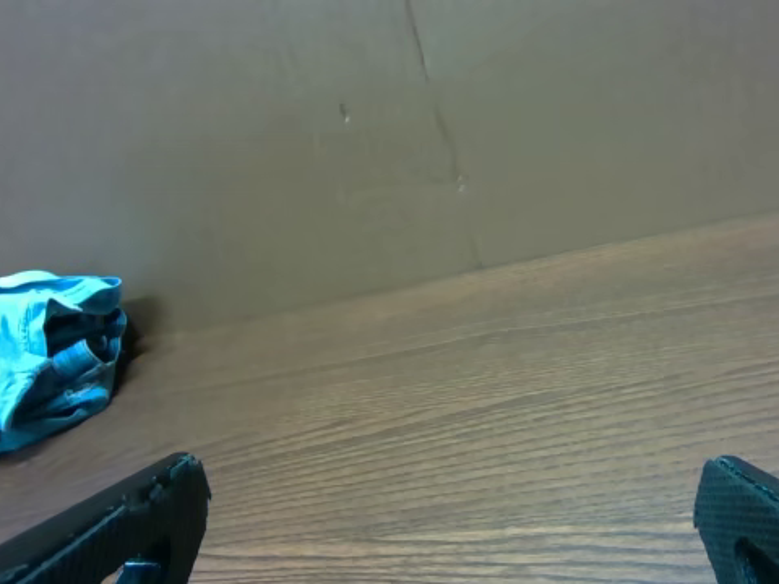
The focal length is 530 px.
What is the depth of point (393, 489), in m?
0.36
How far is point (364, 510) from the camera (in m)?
0.35
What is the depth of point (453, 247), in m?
0.64
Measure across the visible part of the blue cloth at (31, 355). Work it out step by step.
Physical size ~ 20.4 cm
Opposite edges: (31, 271), (31, 442)
Size in pixels = 442 - 271 = 171 px
